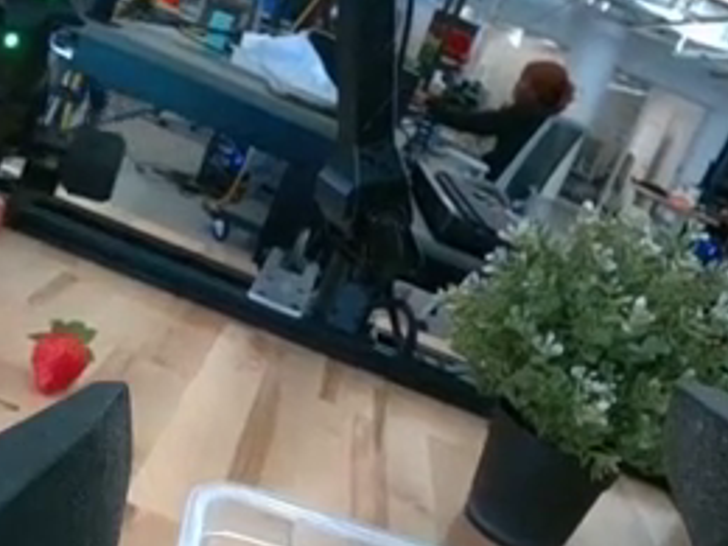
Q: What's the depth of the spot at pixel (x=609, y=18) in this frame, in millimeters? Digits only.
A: 4694
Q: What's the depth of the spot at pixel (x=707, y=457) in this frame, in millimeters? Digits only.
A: 100
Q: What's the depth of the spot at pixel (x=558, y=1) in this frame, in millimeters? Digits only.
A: 4667
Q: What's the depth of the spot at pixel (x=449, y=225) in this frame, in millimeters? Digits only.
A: 1079
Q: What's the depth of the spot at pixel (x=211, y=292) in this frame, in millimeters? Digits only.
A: 760
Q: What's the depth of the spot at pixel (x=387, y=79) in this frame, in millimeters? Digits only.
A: 697
